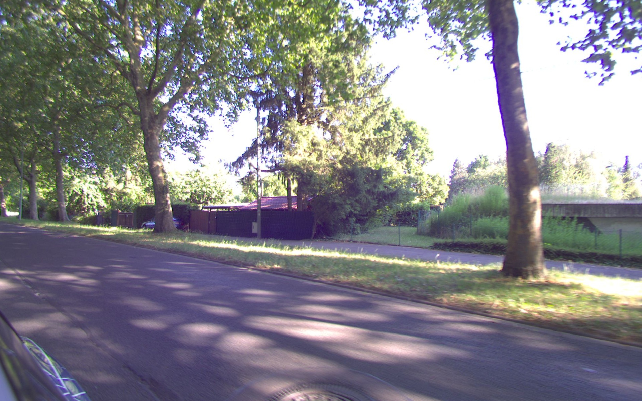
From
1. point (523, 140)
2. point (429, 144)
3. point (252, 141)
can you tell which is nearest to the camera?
point (523, 140)

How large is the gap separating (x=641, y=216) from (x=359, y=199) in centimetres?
1149

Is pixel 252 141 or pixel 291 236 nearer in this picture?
pixel 291 236

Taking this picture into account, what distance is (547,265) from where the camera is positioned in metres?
6.07

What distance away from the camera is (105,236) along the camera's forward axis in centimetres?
1532

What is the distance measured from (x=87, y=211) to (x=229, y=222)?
31.6 meters

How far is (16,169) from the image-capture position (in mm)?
39708

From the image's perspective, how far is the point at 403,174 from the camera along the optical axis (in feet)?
76.8

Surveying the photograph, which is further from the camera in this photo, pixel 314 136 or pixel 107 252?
pixel 314 136

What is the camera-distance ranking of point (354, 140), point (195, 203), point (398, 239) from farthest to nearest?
point (195, 203) > point (398, 239) > point (354, 140)

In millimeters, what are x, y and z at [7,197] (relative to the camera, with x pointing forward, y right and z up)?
(53088, -49037, 337)

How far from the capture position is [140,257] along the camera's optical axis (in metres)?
9.74

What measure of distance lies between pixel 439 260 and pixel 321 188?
27.7 ft

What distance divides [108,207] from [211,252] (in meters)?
34.2

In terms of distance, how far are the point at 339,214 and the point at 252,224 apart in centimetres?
644

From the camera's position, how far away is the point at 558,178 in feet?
170

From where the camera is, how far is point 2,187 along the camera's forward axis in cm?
4482

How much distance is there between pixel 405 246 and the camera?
15.1 m

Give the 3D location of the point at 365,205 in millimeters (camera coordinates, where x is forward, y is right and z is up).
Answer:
(17896, 2672, -299)

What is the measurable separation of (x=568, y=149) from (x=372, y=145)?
187 ft

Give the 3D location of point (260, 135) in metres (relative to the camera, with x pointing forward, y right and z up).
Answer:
(20.87, -3.48, 3.89)

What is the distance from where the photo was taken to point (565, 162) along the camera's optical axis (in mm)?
59484

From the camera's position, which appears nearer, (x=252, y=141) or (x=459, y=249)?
(x=459, y=249)
